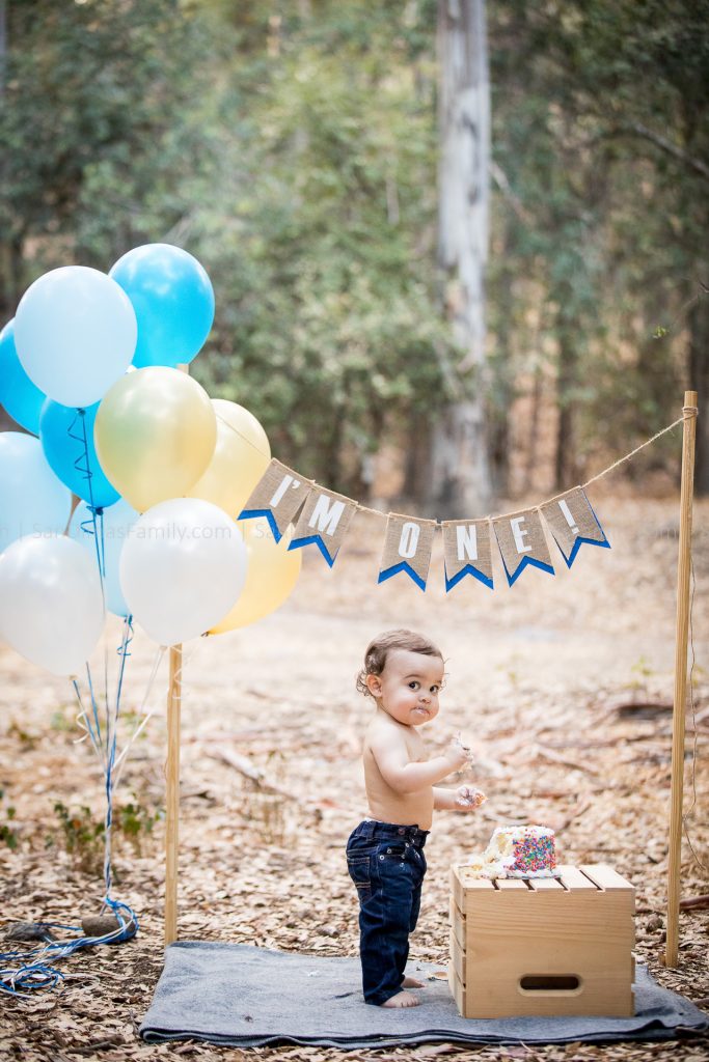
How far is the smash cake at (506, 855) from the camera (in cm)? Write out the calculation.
Edges: (466, 864), (557, 864)
Physical size ≈ 31.0 cm
Size in the image = 557 - 466 = 91 px
Focal length ≈ 1020 px
Depth = focal length · physical size / size in the image = 1020 · 31.0 / 91 = 347.5 cm
